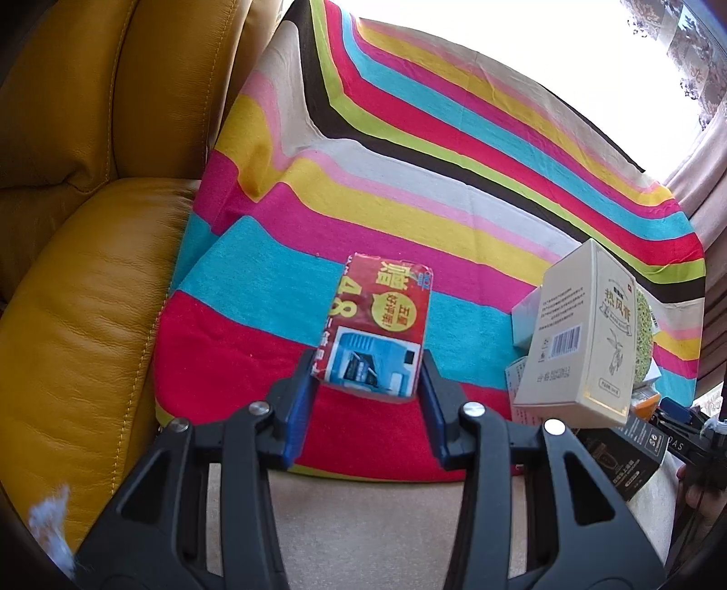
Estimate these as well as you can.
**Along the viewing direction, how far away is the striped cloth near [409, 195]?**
Looks like 253 mm.

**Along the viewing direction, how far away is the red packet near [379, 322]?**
Looks like 100 mm.

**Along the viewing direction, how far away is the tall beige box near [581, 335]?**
Looks like 99 mm.

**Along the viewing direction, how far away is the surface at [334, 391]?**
Looks like 138 mm.

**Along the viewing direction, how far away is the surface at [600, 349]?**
Looks like 93 mm.

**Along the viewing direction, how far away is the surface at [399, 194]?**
Looks like 251 mm.

